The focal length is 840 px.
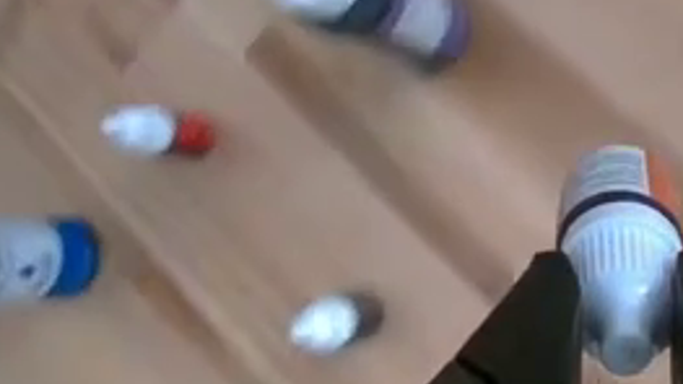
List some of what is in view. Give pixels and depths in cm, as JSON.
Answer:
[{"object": "small whitish food coloring bottle", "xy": [611, 203], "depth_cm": 11.0}]

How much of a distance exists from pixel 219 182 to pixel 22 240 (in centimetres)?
7.4

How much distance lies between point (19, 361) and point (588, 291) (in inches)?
14.07

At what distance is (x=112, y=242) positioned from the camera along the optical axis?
39.2 centimetres

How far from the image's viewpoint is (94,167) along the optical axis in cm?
39.8

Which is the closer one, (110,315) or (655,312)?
(655,312)

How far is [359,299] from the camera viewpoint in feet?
1.11

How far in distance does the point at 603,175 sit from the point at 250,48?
261 mm

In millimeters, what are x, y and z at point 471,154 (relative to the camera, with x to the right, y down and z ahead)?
(50, -14, 319)

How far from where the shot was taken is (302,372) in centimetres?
34.8

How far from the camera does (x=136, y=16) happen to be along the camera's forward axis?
39.2 cm

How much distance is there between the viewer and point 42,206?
0.41m

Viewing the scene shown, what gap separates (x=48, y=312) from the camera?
406mm

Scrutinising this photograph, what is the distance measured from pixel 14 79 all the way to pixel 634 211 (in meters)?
0.37

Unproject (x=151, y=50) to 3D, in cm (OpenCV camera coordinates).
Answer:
(-7.8, -6.1, 38.7)

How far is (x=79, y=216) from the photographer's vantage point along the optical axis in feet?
1.31

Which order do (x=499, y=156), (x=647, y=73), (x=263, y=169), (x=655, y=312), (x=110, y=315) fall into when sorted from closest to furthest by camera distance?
(x=655, y=312) < (x=647, y=73) < (x=499, y=156) < (x=263, y=169) < (x=110, y=315)
